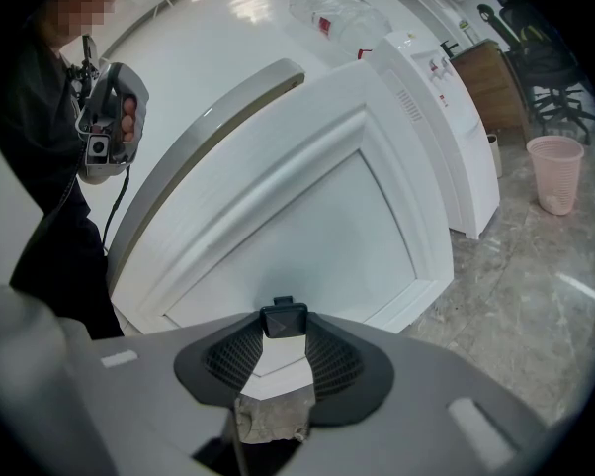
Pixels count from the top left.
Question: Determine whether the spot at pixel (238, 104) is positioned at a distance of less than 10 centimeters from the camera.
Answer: Nope.

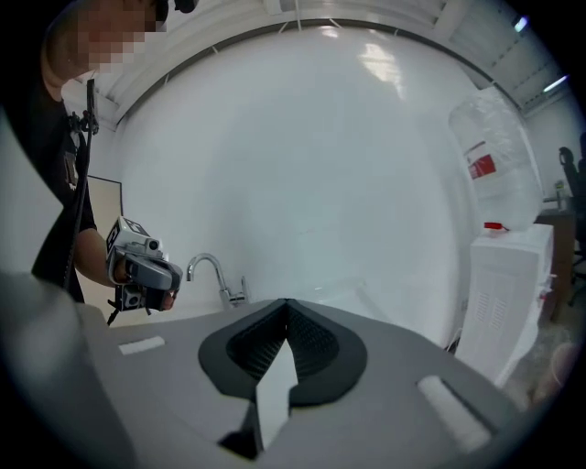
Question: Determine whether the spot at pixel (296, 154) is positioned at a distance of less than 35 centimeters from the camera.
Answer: Nope.

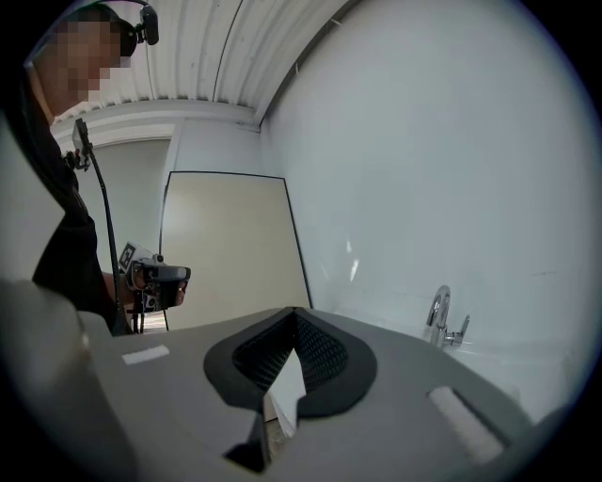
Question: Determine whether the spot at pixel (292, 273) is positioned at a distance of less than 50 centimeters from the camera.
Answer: Nope.

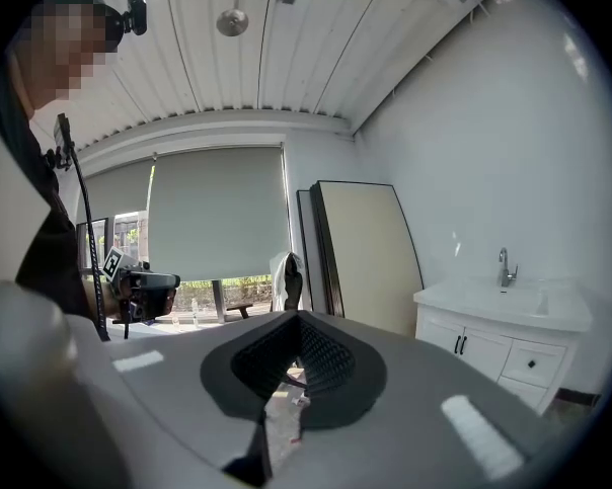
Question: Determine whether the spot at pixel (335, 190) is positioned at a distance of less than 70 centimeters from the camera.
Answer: Nope.

